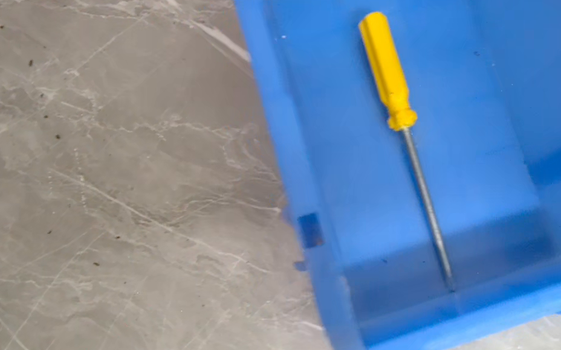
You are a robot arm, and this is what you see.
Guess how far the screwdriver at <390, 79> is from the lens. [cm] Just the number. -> 24.7
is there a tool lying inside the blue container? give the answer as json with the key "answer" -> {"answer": "yes"}
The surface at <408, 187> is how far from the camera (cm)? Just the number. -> 24.8
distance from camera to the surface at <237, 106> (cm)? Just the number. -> 27.7
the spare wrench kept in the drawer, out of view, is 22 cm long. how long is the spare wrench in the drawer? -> the spare wrench is 22 cm long.
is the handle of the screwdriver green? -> no, it's yellow
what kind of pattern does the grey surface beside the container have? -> marble-like pale veins
